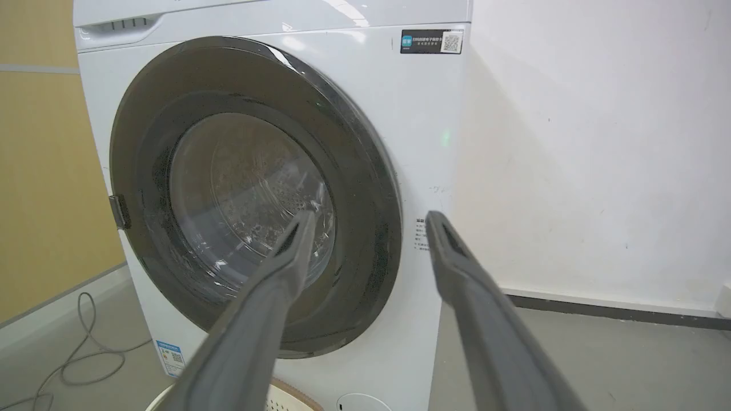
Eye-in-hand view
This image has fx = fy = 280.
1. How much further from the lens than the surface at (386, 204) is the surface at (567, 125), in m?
0.412 meters
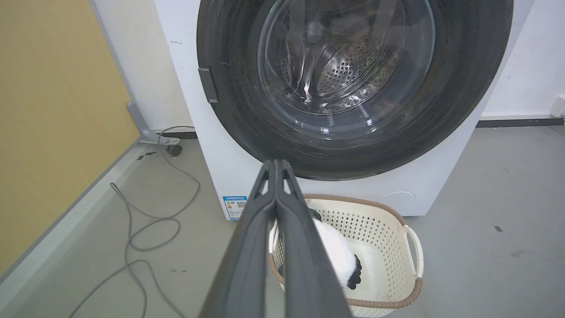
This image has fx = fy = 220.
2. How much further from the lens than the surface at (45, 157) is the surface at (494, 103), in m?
0.314 meters
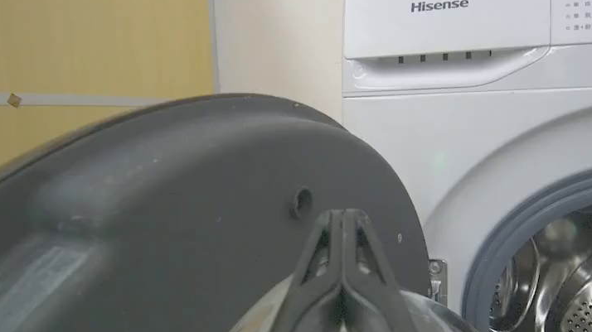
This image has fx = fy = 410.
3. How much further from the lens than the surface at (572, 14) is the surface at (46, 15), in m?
0.390 meters
